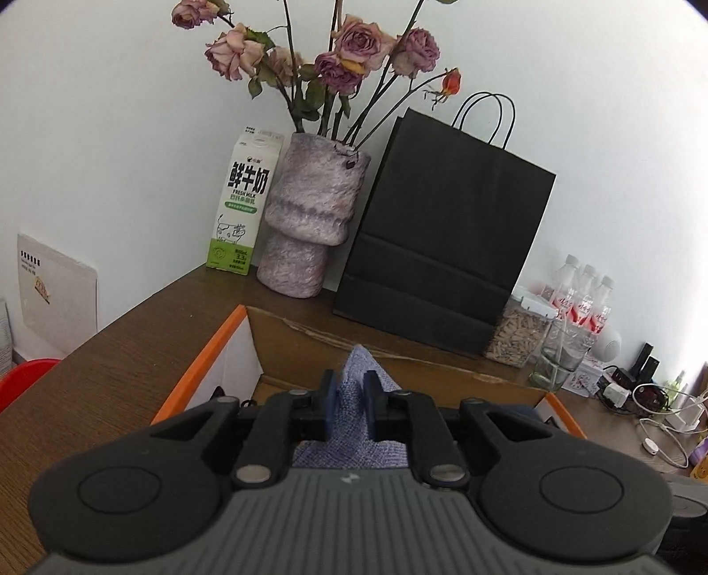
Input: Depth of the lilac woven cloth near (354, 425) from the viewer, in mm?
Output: 138
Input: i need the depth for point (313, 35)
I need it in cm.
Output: 45.5
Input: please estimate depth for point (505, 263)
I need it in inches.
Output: 18.1
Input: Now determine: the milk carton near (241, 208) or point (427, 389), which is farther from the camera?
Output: milk carton near (241, 208)
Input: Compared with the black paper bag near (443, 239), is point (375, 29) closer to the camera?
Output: yes
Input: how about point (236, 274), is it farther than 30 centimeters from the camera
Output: yes
